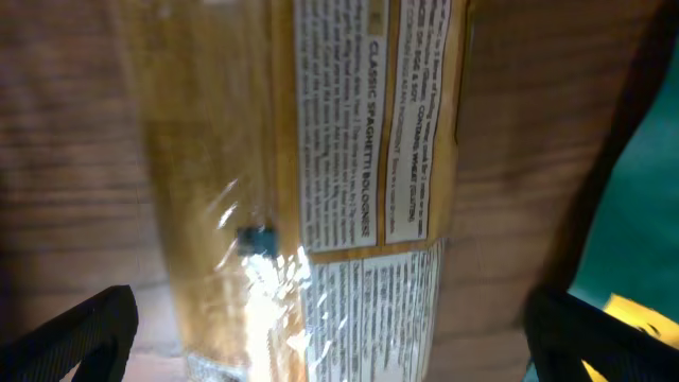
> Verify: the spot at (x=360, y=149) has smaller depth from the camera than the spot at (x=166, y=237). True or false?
true
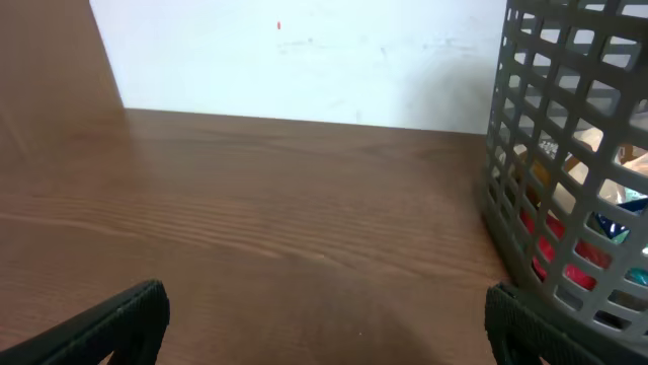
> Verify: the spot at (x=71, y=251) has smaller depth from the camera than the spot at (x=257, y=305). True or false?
false
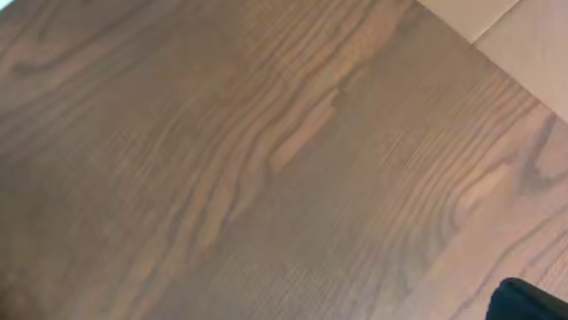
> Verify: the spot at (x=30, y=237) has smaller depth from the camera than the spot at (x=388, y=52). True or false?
true
